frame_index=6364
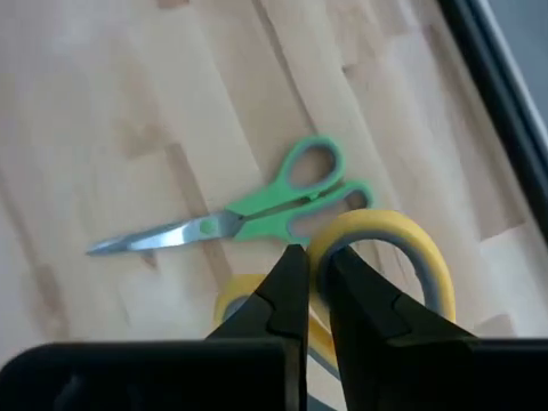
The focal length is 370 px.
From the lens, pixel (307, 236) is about 26.4cm away.
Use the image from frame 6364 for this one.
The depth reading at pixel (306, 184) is 26.9cm.
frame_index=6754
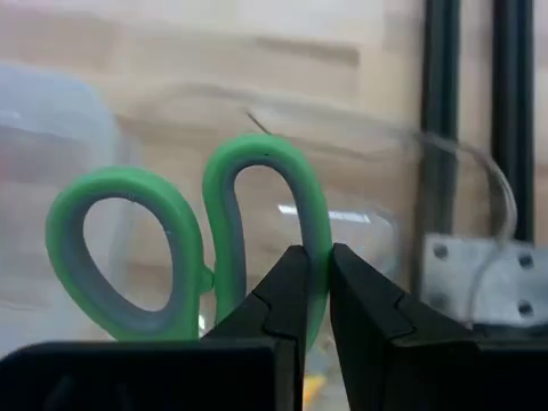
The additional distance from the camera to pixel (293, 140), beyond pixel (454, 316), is 3.7cm.
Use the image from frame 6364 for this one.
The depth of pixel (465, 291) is 27.2cm.
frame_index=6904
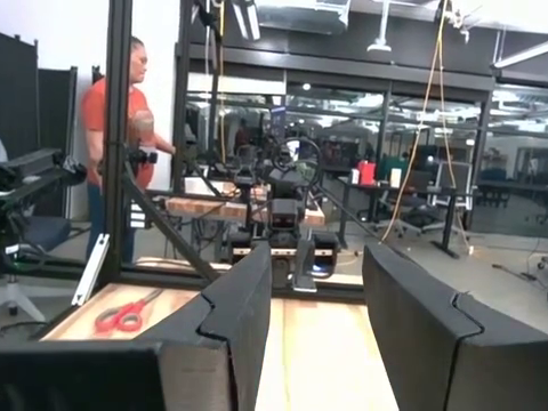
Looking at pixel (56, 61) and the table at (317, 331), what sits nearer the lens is the table at (317, 331).
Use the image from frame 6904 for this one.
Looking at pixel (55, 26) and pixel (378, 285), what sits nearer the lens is pixel (378, 285).
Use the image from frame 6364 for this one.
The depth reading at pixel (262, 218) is 25.7cm.
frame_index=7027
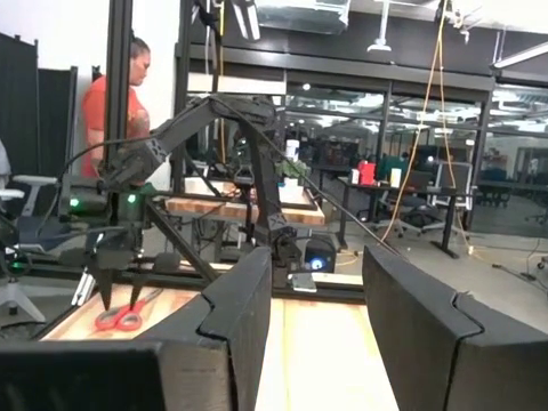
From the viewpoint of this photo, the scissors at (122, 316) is 66.0cm away.
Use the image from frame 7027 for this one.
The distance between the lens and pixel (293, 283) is 82.6cm.
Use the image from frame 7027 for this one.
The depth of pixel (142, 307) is 70.9cm.
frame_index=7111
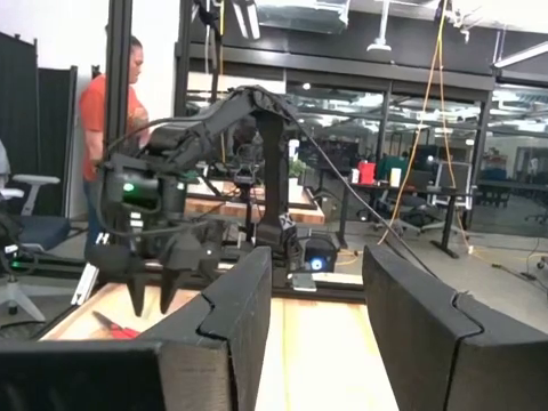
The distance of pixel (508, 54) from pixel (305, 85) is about 256.2cm.
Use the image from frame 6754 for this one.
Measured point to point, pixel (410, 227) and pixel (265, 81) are 15.2cm apart.
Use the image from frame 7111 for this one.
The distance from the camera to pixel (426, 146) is 480.5cm.
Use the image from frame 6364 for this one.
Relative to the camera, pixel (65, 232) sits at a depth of 25.6cm.
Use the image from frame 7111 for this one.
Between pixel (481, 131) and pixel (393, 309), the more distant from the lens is pixel (481, 131).
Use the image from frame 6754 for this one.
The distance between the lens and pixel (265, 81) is 28.1cm.
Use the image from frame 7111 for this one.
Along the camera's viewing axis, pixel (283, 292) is 80.4cm out.
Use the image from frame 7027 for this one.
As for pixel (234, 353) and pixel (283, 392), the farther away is pixel (283, 392).
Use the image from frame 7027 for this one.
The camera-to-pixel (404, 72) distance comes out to 461.8cm.
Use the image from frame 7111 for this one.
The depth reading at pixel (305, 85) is 481.5cm.
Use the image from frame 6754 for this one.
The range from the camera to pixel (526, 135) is 25.9cm.
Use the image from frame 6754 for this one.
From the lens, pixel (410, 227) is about 26.4cm away.
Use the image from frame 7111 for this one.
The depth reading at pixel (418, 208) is 494.5cm.
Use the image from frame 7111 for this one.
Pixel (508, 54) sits 448.3cm from the camera.
